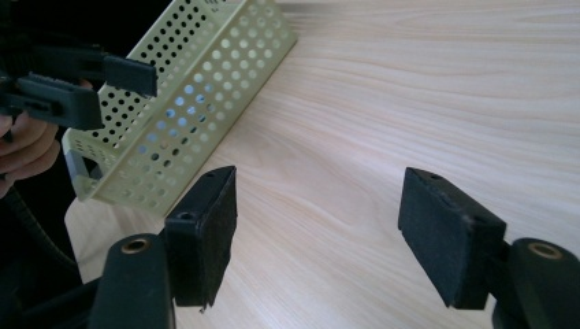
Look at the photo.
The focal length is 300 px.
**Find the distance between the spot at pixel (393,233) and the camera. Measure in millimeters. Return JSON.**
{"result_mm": 195}

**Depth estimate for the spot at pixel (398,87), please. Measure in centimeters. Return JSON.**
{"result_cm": 24.8}

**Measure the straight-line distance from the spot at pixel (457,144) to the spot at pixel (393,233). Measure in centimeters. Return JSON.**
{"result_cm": 7.4}

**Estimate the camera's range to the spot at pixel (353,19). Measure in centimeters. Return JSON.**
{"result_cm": 32.4}

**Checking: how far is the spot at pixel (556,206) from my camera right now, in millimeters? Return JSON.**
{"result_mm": 156}

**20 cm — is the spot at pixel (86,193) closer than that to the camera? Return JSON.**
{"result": false}

